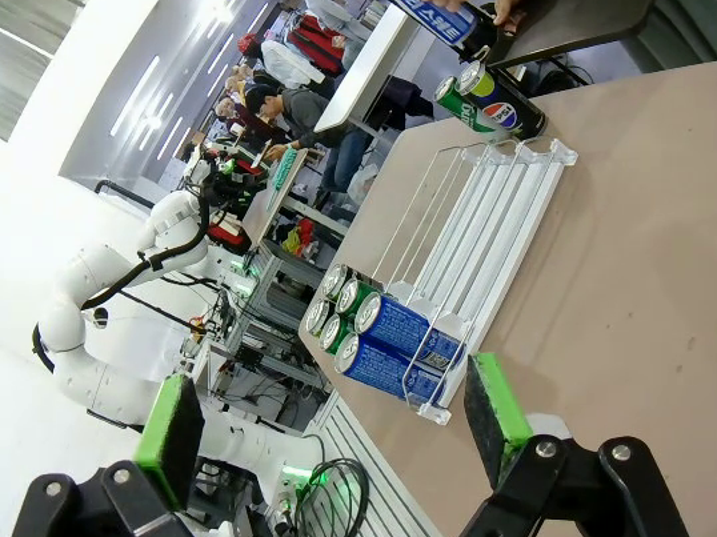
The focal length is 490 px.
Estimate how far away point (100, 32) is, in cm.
358.3
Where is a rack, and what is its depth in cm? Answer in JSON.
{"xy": [463, 236], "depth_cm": 71.6}
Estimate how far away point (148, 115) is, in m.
4.583
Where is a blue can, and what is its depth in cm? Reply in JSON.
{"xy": [380, 368], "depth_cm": 54.0}
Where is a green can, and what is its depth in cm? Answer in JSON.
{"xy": [448, 96], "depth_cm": 70.1}
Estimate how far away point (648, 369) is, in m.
0.351
